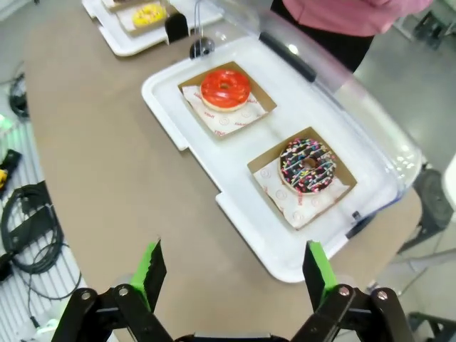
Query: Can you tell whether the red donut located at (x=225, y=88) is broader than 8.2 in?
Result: No
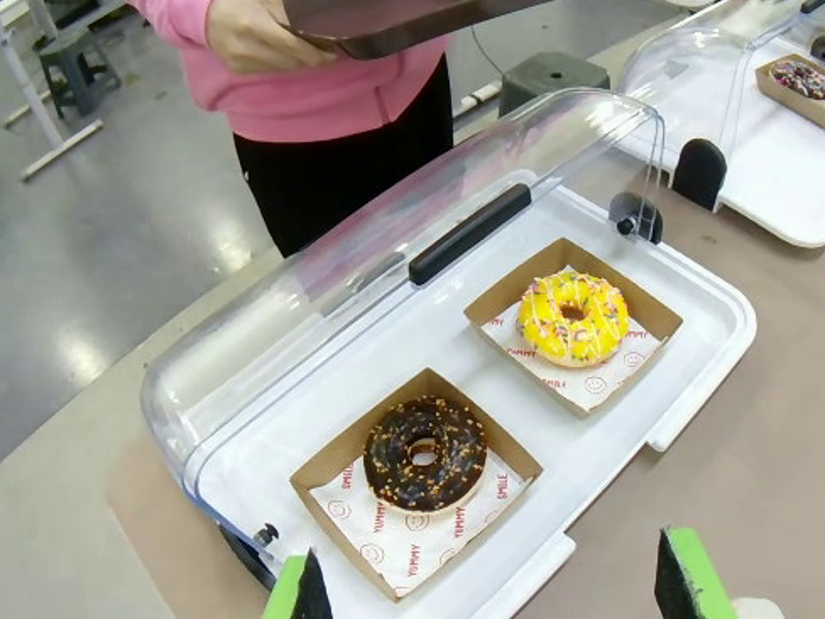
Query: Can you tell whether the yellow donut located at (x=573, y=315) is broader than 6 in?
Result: No
